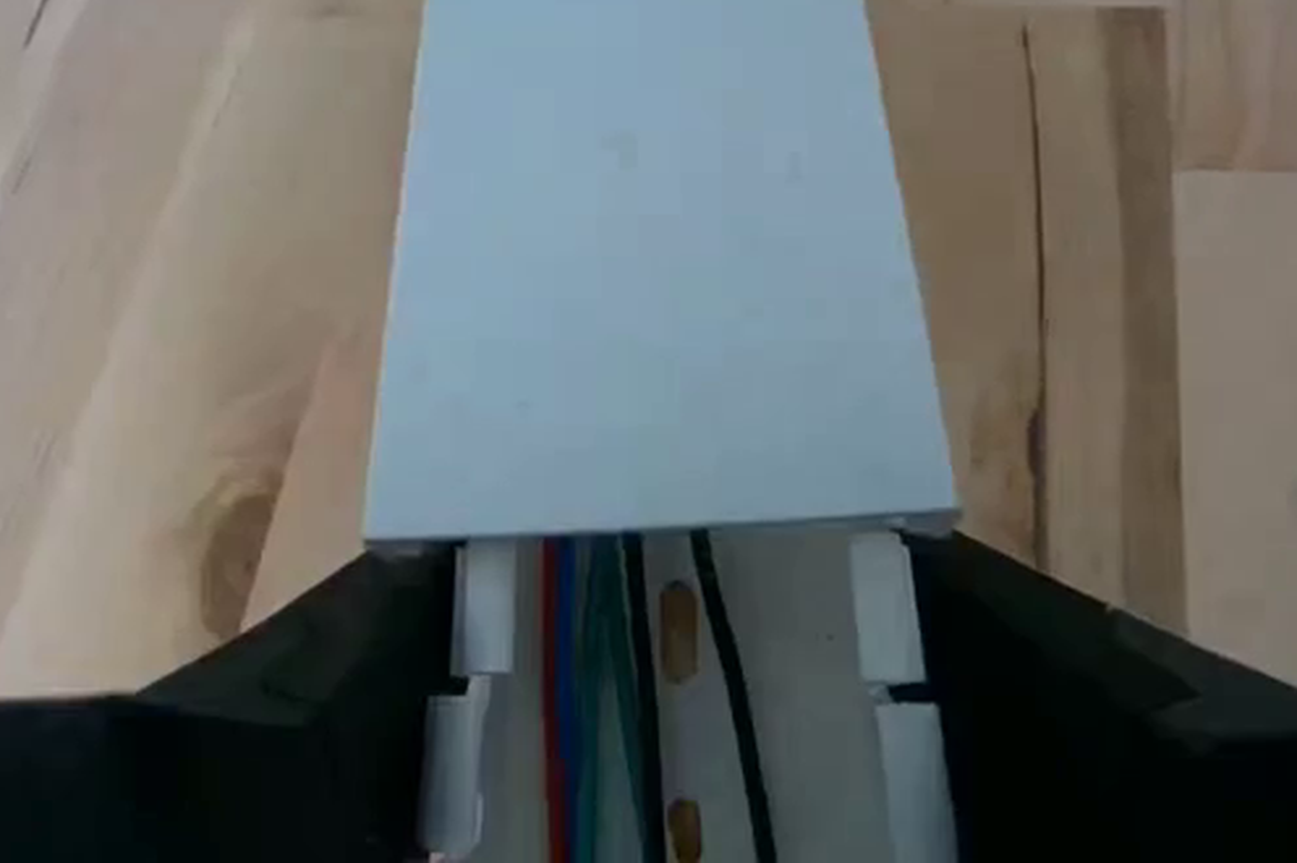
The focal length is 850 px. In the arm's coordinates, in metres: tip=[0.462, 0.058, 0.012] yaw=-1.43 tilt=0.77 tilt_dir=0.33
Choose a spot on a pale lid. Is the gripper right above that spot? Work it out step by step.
Pale lid: at (649, 236)
Going straight down, the gripper lands at: (681, 547)
Offset right in the picture ≈ 0.001 m
Offset up in the picture ≈ 0.026 m
Picture right, in the arm's axes = (cos(yaw), sin(yaw)) = (cos(-1.43), sin(-1.43)) = (0.140, -0.990)
Picture up, in the arm's axes = (-sin(yaw), cos(yaw)) = (0.990, 0.140)
Move = offset right * picture right + offset up * picture up = 0.001 * (0.140, -0.990) + 0.026 * (0.990, 0.140) = (0.026, 0.003) m
Target = tip + move = (0.462, 0.058) + (0.026, 0.003) = (0.488, 0.061) m
Distance to move = sqrt(0.026^2 + 0.003^2) = 0.026 m
Lined up (within 0.02 m)? 0.026 >= 0.02, so no
